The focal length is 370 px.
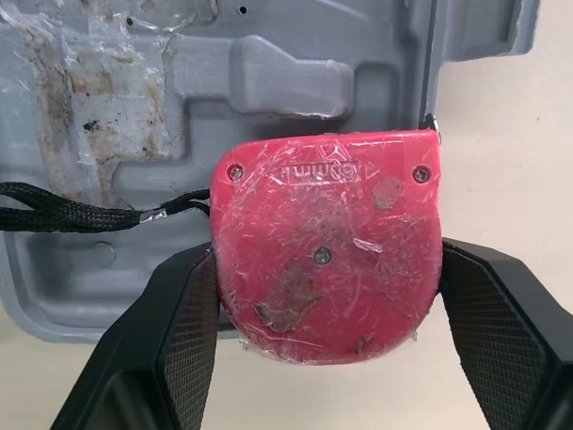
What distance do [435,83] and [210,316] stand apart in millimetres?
89

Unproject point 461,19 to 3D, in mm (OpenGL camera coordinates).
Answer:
(48, 53, -99)

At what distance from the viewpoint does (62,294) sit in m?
0.113

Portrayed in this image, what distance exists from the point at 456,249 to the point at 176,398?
0.233ft

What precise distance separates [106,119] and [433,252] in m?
0.098

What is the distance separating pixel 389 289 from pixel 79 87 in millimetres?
101

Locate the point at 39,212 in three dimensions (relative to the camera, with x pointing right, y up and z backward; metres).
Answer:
(-0.066, 0.001, -0.098)

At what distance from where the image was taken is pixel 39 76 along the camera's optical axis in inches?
3.94

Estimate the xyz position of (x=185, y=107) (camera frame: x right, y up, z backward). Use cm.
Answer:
(-3.0, 3.2, -10.9)

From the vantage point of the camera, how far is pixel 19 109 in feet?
0.326

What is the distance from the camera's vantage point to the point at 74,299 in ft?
0.373

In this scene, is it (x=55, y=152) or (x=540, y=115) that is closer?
(x=55, y=152)

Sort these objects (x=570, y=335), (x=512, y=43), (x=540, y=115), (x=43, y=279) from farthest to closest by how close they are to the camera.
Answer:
(x=540, y=115), (x=43, y=279), (x=512, y=43), (x=570, y=335)

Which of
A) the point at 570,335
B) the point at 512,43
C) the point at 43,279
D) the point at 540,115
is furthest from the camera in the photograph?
the point at 540,115

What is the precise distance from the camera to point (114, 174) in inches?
4.41

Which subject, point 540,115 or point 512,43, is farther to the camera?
point 540,115

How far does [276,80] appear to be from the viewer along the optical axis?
10.4cm

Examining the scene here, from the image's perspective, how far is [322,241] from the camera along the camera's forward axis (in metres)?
0.091

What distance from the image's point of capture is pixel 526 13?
3.49 inches

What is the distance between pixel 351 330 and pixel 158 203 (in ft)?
0.229

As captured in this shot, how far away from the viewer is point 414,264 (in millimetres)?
91

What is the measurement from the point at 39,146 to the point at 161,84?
1.50 inches

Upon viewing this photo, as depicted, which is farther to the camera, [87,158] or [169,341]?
[87,158]
